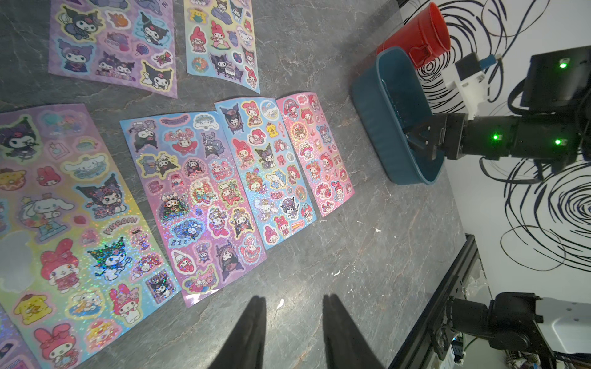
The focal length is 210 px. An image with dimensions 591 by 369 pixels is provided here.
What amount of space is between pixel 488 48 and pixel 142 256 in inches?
32.83

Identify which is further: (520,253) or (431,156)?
(520,253)

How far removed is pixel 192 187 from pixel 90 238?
8.1 cm

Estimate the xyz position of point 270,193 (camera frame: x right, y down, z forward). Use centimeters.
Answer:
(-2.8, 0.8, 25.4)

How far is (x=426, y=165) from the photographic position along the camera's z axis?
449 mm

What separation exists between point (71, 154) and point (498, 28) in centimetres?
85.0

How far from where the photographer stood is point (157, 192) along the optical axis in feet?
0.618

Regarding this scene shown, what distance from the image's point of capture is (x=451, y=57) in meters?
0.598

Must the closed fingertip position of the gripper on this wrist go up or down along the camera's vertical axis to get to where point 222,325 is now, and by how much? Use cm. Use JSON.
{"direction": "down", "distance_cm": 7.7}

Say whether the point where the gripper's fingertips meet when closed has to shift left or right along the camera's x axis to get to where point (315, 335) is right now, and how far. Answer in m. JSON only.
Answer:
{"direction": "right", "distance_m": 0.028}

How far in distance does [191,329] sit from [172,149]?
15.8cm

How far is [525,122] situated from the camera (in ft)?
0.909

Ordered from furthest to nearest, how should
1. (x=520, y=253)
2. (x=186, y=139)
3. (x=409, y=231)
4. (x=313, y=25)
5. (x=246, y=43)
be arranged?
1. (x=520, y=253)
2. (x=409, y=231)
3. (x=313, y=25)
4. (x=246, y=43)
5. (x=186, y=139)

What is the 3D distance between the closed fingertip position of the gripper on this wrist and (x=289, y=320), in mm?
179

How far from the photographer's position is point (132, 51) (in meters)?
0.195

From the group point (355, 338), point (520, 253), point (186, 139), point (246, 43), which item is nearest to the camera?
point (355, 338)

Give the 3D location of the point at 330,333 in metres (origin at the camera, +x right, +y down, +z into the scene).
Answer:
(0.014, 0.051, 0.076)

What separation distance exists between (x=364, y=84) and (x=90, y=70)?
35.4cm

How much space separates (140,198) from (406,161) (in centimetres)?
38.7

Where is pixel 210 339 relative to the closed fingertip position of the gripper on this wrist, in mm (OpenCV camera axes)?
(-78, 84, 99)

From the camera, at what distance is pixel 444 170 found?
0.616m

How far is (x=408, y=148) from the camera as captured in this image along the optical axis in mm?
352

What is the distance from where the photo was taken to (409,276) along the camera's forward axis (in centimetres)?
40.9

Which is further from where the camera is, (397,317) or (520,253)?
(520,253)

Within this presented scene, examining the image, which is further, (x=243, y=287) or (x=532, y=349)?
(x=532, y=349)

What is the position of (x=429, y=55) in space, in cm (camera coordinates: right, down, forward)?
(27.7, -25.0, 41.9)

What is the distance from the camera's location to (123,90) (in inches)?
7.36
